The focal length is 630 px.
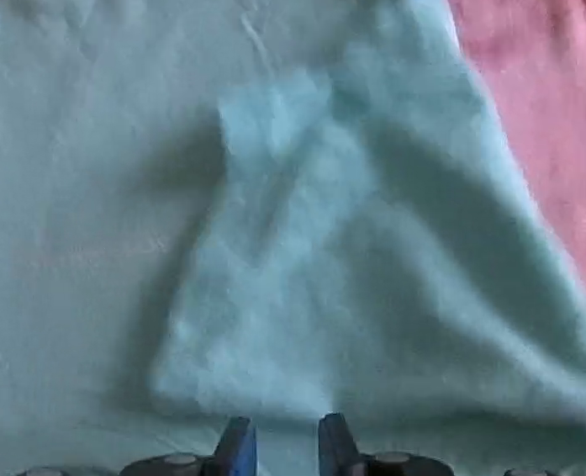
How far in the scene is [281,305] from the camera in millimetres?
206

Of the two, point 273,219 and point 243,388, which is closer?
point 243,388

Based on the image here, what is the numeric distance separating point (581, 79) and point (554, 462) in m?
0.147

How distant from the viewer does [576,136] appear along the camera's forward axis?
208mm

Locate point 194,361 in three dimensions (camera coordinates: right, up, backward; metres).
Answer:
(-0.033, -0.041, -0.205)

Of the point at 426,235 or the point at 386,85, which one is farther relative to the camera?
the point at 386,85

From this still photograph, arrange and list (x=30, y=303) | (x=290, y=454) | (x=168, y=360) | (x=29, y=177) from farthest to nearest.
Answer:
(x=29, y=177) > (x=30, y=303) > (x=168, y=360) > (x=290, y=454)

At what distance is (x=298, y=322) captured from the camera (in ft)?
0.658

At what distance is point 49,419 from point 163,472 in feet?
0.473

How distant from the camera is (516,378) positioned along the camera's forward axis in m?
0.167

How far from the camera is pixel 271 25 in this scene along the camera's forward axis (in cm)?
29.0

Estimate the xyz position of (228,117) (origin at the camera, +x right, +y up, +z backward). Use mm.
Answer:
(-27, 51, -260)

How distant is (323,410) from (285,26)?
18.5cm

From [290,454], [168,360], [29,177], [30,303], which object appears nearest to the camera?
[290,454]

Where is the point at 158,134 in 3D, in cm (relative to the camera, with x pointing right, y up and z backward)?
(-6.0, 4.7, -27.3)

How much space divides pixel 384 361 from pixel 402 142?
8.3 cm

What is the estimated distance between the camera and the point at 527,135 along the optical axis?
21.6 cm

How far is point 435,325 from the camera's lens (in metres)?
0.184

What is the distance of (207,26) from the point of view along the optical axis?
1.008 feet

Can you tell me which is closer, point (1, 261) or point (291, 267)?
point (291, 267)

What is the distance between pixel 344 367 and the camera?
0.612 feet

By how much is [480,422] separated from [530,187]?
0.084m

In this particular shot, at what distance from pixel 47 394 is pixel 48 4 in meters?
0.294
